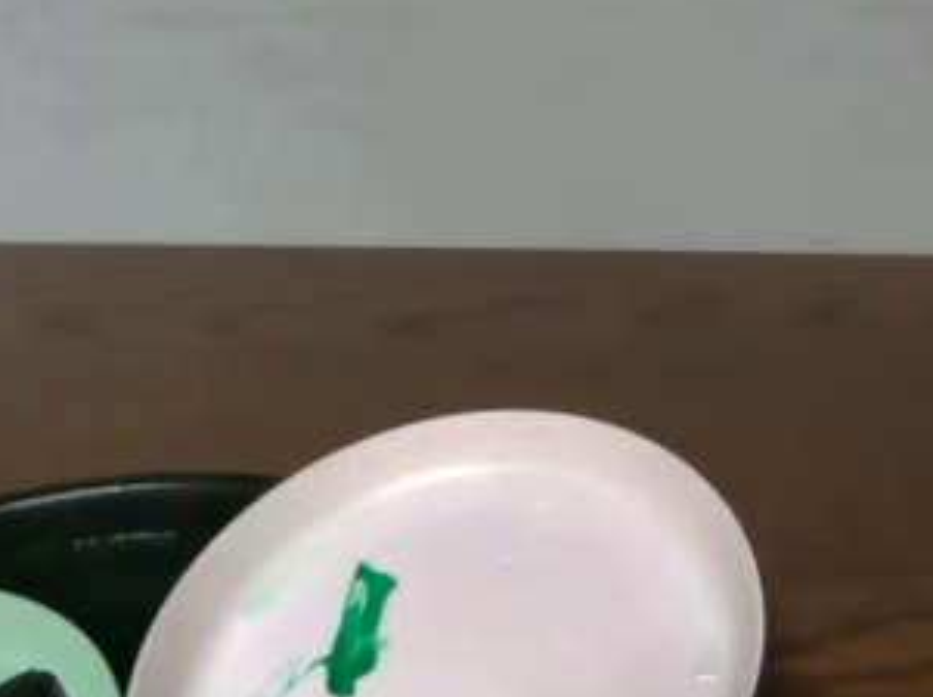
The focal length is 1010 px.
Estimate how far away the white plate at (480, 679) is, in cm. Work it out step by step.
Actual span ≈ 17.4 cm
Edges: (134, 679), (754, 679)
Span in pixels = 754 - 134 = 620 px
Distance = focal length * actual span / span in pixels = 1010 * 17.4 / 620 = 28.3 cm
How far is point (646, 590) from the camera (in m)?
0.298
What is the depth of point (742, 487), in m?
0.396
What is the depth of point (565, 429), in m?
0.342
